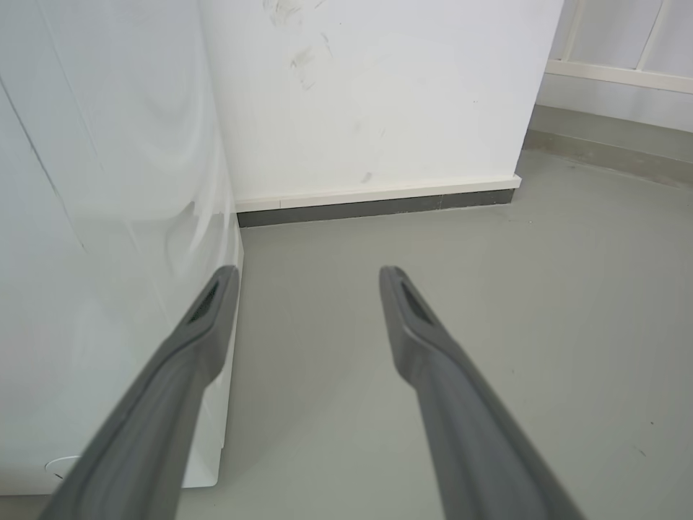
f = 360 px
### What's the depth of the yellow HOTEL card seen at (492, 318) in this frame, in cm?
I can't see the yellow HOTEL card here.

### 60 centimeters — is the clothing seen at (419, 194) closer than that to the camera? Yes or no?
This photo doesn't show any clothing.

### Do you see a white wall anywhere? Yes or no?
Yes.

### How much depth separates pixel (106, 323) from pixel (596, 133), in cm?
Pixel (596, 133) is 100.3 centimeters farther back.

